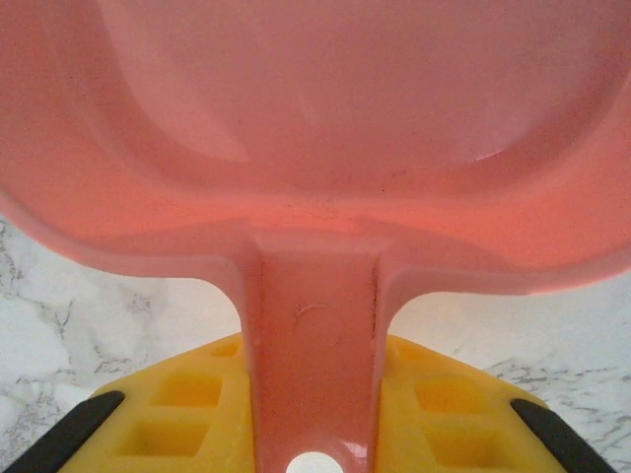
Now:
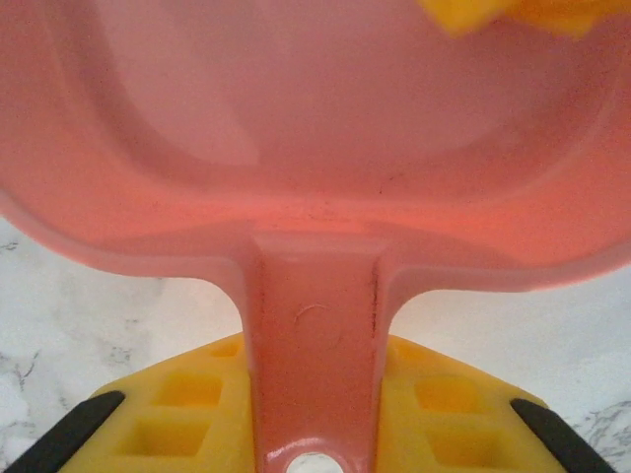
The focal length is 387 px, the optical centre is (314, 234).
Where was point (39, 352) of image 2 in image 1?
[73, 301]
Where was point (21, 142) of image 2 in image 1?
[21, 75]
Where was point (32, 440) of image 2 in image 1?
[75, 387]
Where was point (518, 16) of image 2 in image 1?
out of view
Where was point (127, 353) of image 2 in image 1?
[147, 300]
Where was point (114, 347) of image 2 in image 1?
[135, 294]
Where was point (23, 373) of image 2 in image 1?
[61, 322]
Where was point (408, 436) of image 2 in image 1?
on the gripper
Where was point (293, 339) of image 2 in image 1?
moved
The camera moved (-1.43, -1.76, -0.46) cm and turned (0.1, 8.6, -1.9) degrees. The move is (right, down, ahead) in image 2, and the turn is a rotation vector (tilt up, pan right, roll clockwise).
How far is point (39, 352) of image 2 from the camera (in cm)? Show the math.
Same point in image 1: (73, 301)
Lens distortion: small
With the camera's turn undone = (73, 301) rotated by (-0.1, -8.6, 1.9) degrees = (-19, 300)
Disparity in x = -19 - 39 = -58 px
Pixels from centre = -19 - 314 = -333 px
Depth = (focal length × move right - pixels from centre × move ahead) / disparity = (387 × (-1.43) - (-333) × (-0.46)) / (-58) = (-553.41 - 153.18) / (-58) = -706.59 / (-58) = 12.2 cm
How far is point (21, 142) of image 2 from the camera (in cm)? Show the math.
Same point in image 1: (21, 75)
Lens distortion: small
With the camera's turn undone = (21, 75) rotated by (-0.1, -8.6, 1.9) degrees = (-76, 41)
Disparity in y = 41 - 142 = -101 px
Pixels from centre = 41 - 234 = -193 px
Depth = (focal length × move down - pixels from centre × move ahead) / disparity = (387 × (-1.76) - (-193) × (-0.46)) / (-101) = (-681.12 - 88.78) / (-101) = -769.9 / (-101) = 7.6 cm
